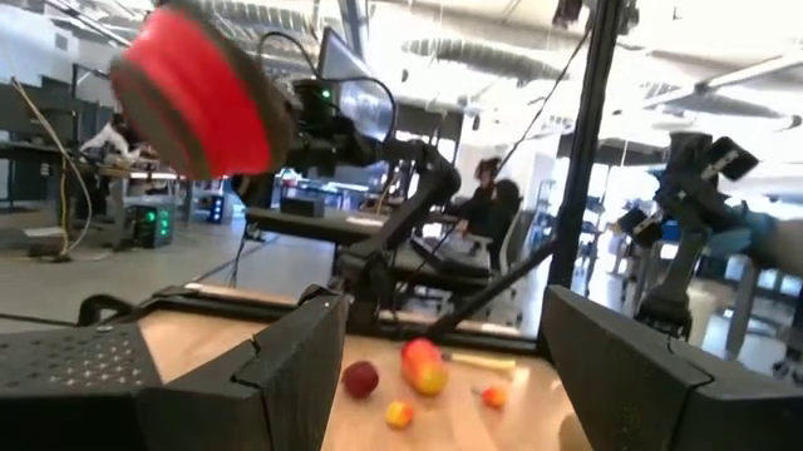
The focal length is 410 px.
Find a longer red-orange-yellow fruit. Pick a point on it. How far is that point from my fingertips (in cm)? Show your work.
Where the fingertips would meet: at (442, 300), depth ≈ 11.0 cm
Longer red-orange-yellow fruit: at (424, 373), depth ≈ 56.5 cm
Forward = object depth - fingertip depth = 56.5 - 11.0 = 45.5 cm
Right of the fingertips ≈ 1.8 cm
Down from the fingertips ≈ 18.2 cm
Distance = sqrt(forward^2 + right^2 + down^2) = sqrt(45.5^2 + 1.8^2 + 18.2^2) = 49.0 cm
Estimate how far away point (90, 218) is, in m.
4.201
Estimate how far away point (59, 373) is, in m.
0.245
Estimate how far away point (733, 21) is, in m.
3.875
